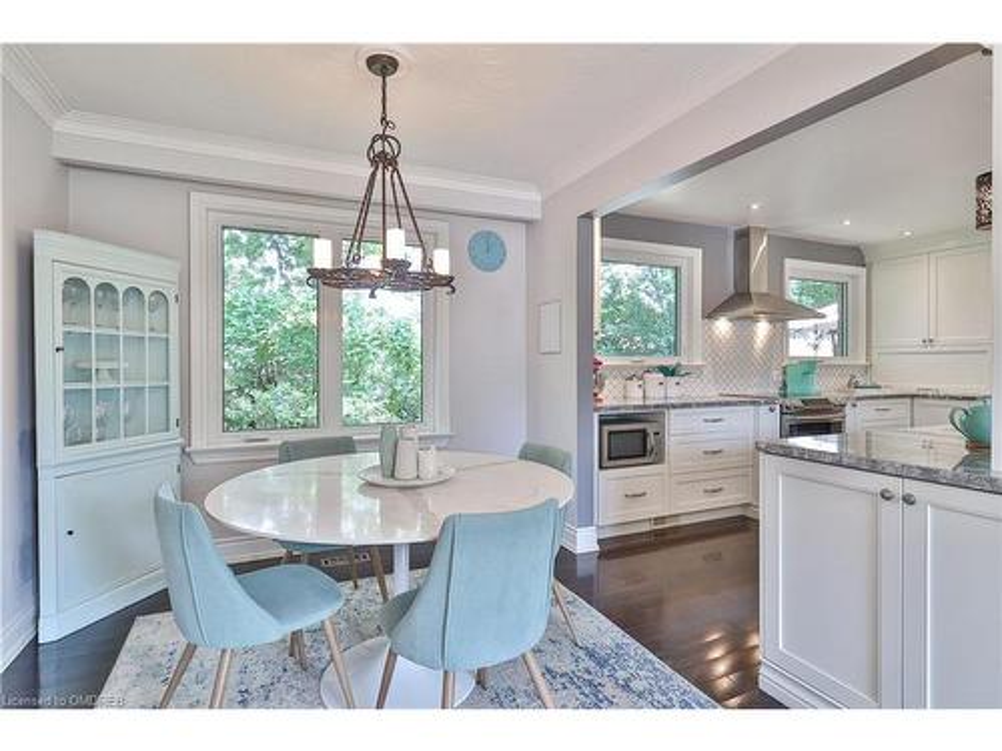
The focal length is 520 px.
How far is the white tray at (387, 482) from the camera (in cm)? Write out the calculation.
Opposite edges: (359, 476), (450, 479)
Real size ≈ 34.4 cm
Apparent size = √((450 − 359)² + (479 − 476)²) = 91 px
Depth = focal length × real size ÷ apparent size = 520 × 34.4 ÷ 91 = 196.6 cm
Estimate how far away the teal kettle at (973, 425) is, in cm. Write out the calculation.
Opposite edges: (982, 399), (982, 447)
Real size ≈ 15.5 cm
Apparent size = 447 − 399 = 48 px
Depth = focal length × real size ÷ apparent size = 520 × 15.5 ÷ 48 = 167.9 cm
